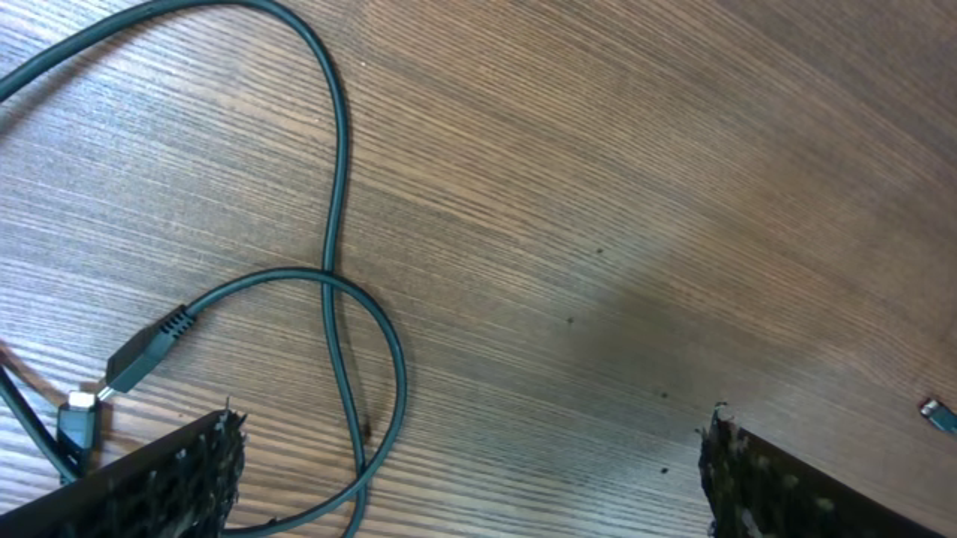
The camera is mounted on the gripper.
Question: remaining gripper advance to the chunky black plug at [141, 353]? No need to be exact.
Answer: 99 mm

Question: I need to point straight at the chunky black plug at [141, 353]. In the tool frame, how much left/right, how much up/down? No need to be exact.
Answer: Left 145 mm, down 51 mm

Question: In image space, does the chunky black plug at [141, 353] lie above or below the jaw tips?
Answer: Above

